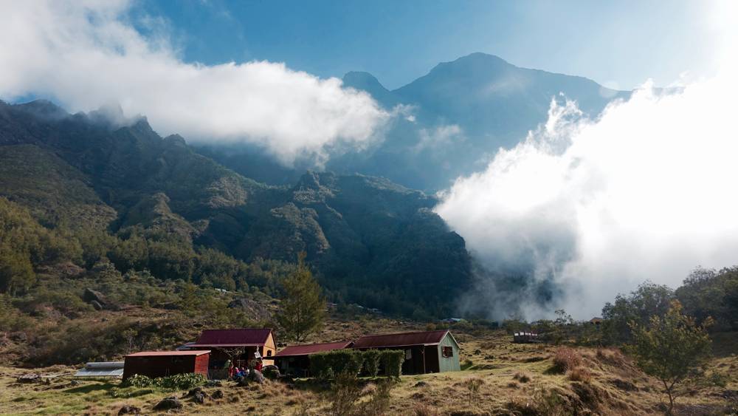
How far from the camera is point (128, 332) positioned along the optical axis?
57.8 m

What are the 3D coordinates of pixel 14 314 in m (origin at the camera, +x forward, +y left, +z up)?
(72.56, 59.94, -17.96)

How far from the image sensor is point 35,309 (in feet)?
253

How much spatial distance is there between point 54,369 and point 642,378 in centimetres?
5860

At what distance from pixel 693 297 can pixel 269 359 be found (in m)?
78.6

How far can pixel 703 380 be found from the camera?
30.0 metres

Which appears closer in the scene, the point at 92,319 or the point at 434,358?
the point at 434,358

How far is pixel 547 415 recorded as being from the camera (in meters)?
21.4

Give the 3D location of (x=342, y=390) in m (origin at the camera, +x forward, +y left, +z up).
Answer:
(17.67, 1.11, -7.50)

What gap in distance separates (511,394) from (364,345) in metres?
18.4

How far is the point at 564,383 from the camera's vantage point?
28.4 metres

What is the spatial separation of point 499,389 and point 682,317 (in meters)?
15.7

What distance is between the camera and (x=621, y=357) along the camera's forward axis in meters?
41.0

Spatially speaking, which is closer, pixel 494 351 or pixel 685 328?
pixel 685 328

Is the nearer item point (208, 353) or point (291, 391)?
point (291, 391)

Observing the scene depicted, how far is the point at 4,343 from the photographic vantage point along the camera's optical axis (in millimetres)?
58844

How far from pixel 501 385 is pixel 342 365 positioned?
11536mm

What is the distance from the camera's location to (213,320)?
70250mm

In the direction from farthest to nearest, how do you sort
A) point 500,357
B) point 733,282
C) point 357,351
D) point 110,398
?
point 733,282 → point 500,357 → point 357,351 → point 110,398

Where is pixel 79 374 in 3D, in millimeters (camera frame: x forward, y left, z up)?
(36812, 24841, -14240)

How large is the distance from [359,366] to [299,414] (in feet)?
38.2

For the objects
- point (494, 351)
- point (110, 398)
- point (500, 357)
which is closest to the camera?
point (110, 398)

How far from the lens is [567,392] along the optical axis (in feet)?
86.7
